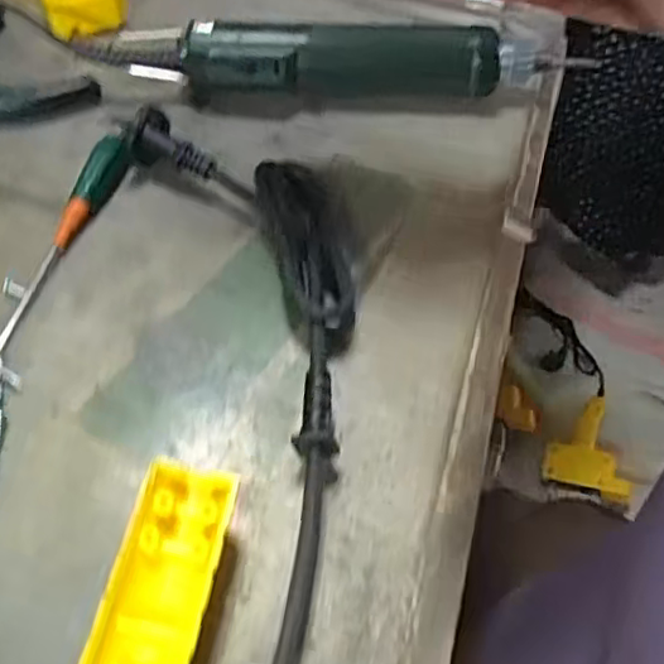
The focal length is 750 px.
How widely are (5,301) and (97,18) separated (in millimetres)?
221

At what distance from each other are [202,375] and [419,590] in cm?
12.8

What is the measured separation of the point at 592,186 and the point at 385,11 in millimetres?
894

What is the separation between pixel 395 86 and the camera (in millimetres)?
434

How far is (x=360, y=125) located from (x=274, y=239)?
4.38 inches

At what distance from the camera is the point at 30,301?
1.139ft

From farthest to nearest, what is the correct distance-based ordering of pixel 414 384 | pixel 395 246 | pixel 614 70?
pixel 614 70 → pixel 395 246 → pixel 414 384

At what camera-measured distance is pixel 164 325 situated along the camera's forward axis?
13.75 inches

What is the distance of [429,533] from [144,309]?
16.4cm

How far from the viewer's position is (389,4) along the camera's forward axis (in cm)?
52.5

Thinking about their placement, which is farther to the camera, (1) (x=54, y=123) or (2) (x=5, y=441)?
(1) (x=54, y=123)

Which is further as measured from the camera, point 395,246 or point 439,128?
point 439,128

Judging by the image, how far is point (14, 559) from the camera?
0.282 meters

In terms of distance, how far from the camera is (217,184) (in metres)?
0.387

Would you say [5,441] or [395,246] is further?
[395,246]

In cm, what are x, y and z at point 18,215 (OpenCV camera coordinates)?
(-16.0, -6.0, 38.0)

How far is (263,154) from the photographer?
16.87 inches

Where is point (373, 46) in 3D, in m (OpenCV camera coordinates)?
(0.024, -0.166, 0.424)

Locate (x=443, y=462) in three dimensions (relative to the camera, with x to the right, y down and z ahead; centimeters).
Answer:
(4.7, 5.5, 31.9)

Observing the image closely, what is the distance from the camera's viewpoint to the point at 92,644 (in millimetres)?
239

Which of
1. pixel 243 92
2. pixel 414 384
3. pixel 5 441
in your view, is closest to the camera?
pixel 5 441

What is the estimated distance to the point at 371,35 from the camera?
42.4 centimetres

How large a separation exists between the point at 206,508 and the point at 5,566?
3.15 inches
